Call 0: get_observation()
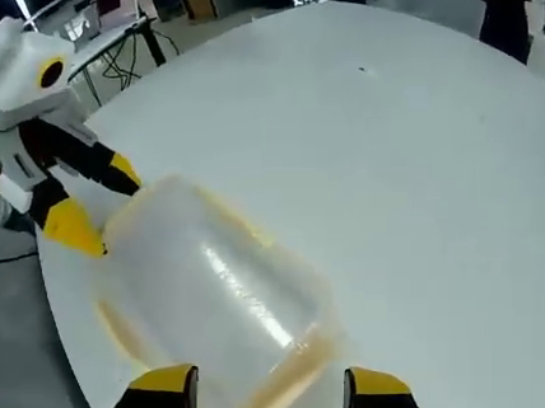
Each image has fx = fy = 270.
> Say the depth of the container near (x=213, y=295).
It's roughly 213mm from the lens.
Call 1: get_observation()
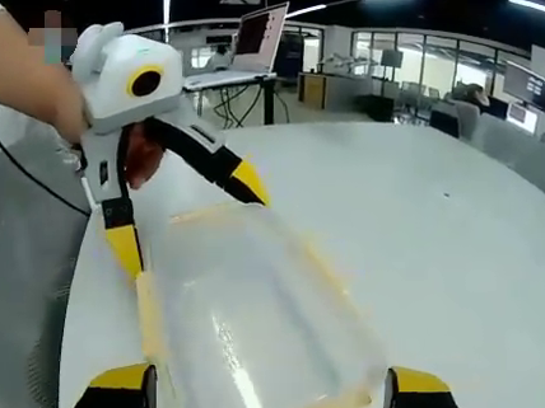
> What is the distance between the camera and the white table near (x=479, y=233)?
About 323mm.
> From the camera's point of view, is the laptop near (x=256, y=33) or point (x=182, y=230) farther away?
I think the laptop near (x=256, y=33).
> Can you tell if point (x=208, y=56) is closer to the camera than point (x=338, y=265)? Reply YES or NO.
NO
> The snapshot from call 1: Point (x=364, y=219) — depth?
It's about 342mm away.
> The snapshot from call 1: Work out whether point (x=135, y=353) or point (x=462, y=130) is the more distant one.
It's point (x=462, y=130).
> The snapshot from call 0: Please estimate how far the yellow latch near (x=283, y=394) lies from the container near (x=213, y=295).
It comes to 100mm.
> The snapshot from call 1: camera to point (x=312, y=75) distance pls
4544mm, roughly.
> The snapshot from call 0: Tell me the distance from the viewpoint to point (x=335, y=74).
That's 399mm.
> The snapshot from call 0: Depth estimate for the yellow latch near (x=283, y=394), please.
Somewhere near 155mm.
